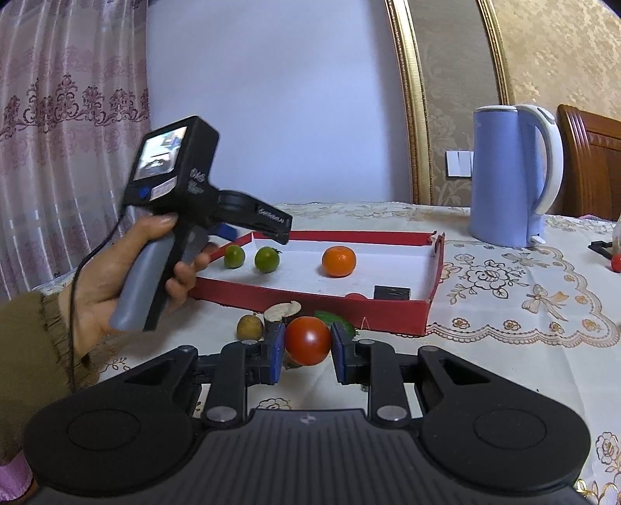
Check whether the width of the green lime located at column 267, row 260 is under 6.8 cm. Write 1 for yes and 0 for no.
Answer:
1
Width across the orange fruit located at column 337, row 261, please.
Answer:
4 cm
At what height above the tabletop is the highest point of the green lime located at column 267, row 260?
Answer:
3 cm
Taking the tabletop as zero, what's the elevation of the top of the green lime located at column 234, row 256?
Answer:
3 cm
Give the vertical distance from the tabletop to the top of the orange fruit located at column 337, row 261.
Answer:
3 cm
